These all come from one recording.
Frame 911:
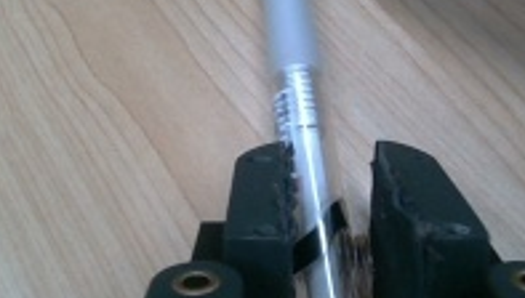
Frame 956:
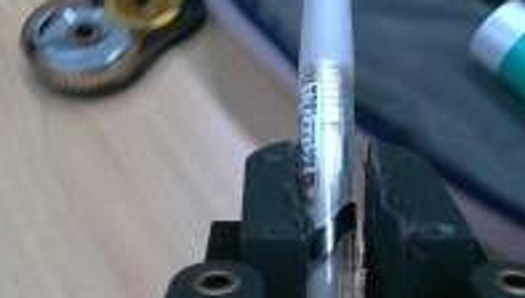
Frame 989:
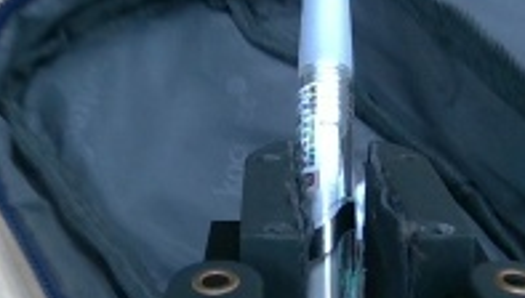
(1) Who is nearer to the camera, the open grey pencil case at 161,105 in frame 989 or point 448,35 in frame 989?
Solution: point 448,35 in frame 989
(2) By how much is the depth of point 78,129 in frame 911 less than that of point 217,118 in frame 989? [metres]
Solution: 0.056 m
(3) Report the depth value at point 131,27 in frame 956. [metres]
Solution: 0.228 m
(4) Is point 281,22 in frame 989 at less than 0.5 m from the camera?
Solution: yes
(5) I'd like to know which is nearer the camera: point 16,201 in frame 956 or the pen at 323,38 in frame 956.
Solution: the pen at 323,38 in frame 956
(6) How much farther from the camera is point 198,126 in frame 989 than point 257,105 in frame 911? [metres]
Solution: 0.055 m
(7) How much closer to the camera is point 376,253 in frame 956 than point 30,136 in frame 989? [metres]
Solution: 0.081 m
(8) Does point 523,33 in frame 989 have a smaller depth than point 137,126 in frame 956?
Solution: yes
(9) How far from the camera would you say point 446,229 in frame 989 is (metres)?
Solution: 0.075 m
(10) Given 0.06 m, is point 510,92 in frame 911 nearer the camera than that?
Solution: no
